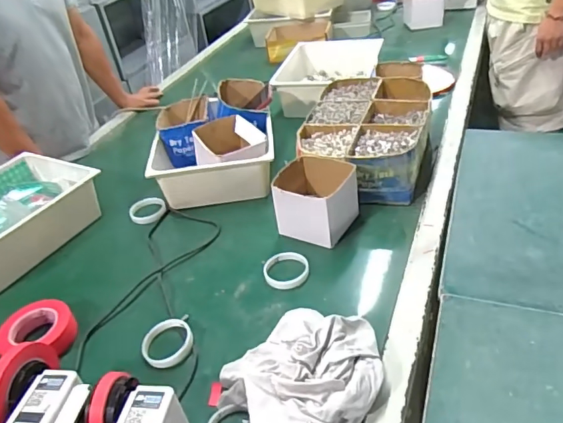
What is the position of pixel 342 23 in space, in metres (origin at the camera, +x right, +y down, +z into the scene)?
(0.248, -0.768, 1.988)

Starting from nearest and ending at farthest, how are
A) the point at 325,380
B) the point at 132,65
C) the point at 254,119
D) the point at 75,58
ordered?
the point at 325,380
the point at 254,119
the point at 75,58
the point at 132,65

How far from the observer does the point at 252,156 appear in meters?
1.109

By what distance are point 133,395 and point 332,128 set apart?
74.3 centimetres

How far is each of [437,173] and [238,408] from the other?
67.5 cm

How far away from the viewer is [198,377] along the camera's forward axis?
2.478 feet

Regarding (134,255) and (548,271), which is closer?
(548,271)

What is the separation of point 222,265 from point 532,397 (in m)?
0.561

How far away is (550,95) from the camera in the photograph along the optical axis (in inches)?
64.33

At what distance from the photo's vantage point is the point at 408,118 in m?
1.149

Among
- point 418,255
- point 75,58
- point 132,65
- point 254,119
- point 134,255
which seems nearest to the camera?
point 418,255

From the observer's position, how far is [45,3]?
125.6cm

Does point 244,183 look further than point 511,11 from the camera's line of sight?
No

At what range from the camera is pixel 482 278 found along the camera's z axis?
84.6cm

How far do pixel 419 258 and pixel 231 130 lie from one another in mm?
552

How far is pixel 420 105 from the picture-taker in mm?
1136

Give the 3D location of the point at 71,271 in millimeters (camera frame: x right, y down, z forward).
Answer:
(-441, 125, 1021)

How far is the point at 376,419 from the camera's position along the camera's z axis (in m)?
0.647

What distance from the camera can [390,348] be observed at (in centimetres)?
73.7

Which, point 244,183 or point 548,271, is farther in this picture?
point 244,183

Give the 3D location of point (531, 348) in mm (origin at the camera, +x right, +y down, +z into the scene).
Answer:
(371, 203, 720)

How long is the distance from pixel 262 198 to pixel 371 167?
0.264 metres

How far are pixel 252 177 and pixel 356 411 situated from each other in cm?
60.2
